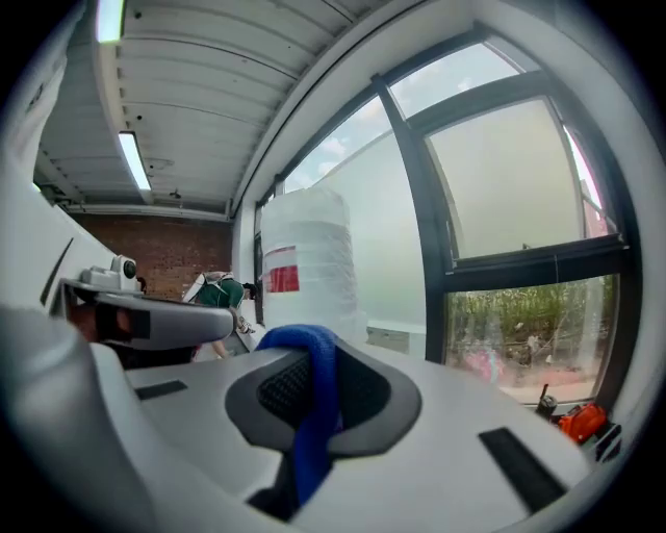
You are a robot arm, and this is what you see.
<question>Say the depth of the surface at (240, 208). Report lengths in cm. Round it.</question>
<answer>256 centimeters.</answer>
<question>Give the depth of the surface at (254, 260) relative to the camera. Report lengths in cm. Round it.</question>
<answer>249 centimeters.</answer>
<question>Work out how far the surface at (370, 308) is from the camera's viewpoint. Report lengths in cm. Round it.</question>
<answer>96 centimeters.</answer>
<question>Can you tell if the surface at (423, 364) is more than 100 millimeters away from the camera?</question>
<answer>Nope.</answer>
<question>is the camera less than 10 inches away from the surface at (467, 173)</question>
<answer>Nope.</answer>
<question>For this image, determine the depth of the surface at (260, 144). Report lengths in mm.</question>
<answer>1461 millimeters.</answer>
